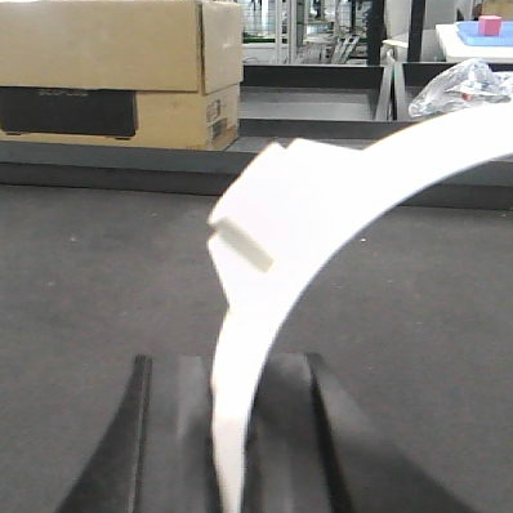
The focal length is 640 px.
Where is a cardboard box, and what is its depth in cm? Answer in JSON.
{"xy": [139, 72], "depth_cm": 95.5}
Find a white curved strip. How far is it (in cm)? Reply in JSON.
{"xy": [308, 195], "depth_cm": 10.1}
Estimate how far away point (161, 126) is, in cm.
98.6
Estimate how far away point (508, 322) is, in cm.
67.5
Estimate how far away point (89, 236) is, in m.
0.90
